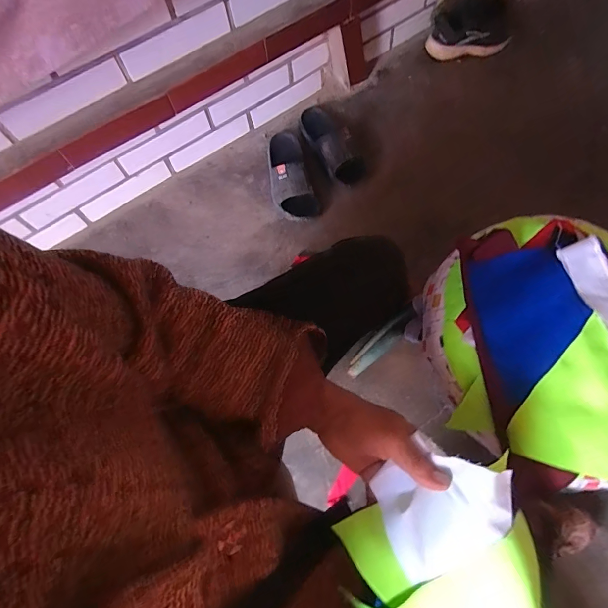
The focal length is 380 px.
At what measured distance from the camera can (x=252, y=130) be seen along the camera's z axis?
1043 mm

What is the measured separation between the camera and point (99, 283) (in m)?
0.28

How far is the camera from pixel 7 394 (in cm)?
19.3

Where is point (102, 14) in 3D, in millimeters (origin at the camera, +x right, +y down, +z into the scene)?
(-308, -443, 587)

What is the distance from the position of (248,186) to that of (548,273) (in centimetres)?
77.2

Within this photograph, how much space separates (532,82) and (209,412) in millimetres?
1268

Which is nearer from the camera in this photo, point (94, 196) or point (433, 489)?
point (433, 489)

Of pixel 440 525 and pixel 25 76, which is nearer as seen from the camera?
pixel 440 525

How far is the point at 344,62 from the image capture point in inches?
39.71

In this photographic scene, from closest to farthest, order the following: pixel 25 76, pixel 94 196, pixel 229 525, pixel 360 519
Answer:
pixel 229 525 → pixel 360 519 → pixel 25 76 → pixel 94 196

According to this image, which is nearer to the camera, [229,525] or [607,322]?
[229,525]

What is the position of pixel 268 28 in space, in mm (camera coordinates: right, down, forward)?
(-74, -579, 806)

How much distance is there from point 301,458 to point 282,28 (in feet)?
2.97

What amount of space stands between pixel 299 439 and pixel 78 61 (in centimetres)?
77.5

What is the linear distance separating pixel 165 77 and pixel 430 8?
812 millimetres

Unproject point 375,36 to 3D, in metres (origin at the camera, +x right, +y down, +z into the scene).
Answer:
(0.197, -0.739, 1.060)

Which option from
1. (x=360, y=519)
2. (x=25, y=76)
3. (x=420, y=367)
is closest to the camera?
(x=360, y=519)

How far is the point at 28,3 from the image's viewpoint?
53.0 cm

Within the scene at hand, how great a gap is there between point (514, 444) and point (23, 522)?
381mm

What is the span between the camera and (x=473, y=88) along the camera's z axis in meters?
1.11

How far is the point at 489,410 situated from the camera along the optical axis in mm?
385

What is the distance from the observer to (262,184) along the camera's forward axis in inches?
39.71

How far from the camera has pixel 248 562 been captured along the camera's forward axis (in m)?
0.30
